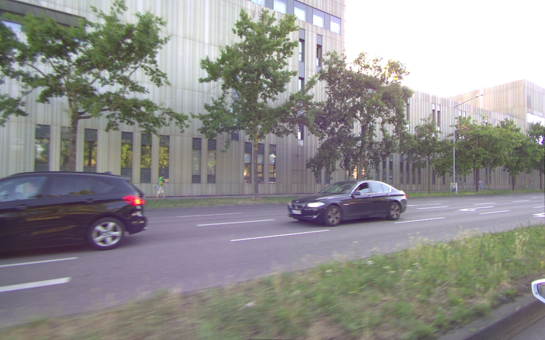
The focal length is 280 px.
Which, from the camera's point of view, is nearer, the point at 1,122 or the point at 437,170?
the point at 1,122

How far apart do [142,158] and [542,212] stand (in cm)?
2373

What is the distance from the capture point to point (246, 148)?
25.8 meters

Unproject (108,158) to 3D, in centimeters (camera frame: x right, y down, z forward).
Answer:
(-1196, -93, 2015)

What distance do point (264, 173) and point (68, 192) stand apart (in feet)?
70.1

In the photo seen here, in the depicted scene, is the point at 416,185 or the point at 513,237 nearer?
the point at 513,237

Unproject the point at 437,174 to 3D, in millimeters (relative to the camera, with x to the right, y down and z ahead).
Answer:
(20162, 252, 34627)

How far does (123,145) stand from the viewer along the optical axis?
20870 mm

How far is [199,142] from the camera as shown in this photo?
2348 cm

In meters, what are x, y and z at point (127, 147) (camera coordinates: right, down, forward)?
(-11.03, -1.78, 20.95)

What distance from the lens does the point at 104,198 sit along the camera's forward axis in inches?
229

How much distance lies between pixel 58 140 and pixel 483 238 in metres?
23.0

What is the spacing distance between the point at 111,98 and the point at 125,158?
6.09m

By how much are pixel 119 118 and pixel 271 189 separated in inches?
550

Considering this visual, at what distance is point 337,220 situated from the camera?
29.3ft

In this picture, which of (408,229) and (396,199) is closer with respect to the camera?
(408,229)

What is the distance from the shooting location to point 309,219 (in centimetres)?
978

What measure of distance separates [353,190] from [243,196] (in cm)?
1235

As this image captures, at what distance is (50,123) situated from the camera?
18431mm

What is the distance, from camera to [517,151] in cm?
3685

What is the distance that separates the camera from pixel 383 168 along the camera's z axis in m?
35.7

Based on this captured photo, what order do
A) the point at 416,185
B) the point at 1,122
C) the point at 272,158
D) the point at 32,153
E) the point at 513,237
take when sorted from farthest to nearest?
the point at 416,185, the point at 272,158, the point at 32,153, the point at 1,122, the point at 513,237

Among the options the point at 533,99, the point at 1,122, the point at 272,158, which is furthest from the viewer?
the point at 533,99
